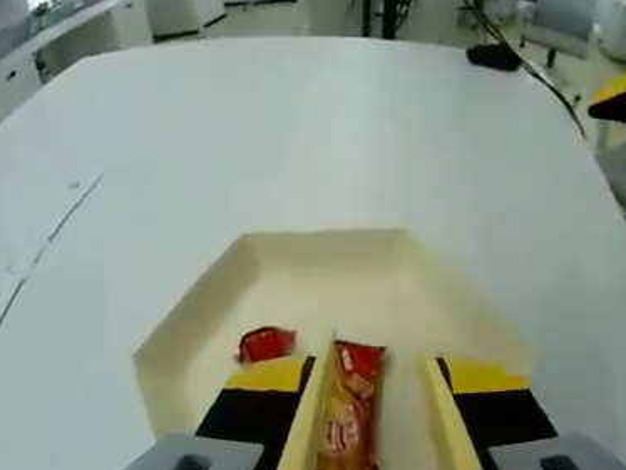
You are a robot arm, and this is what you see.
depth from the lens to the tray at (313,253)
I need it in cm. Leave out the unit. 24
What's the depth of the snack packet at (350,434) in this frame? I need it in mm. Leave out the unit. 161
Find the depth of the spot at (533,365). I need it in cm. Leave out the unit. 18
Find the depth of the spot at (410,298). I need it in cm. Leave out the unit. 22
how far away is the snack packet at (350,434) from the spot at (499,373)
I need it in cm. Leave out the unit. 11
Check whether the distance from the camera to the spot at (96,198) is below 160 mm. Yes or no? no
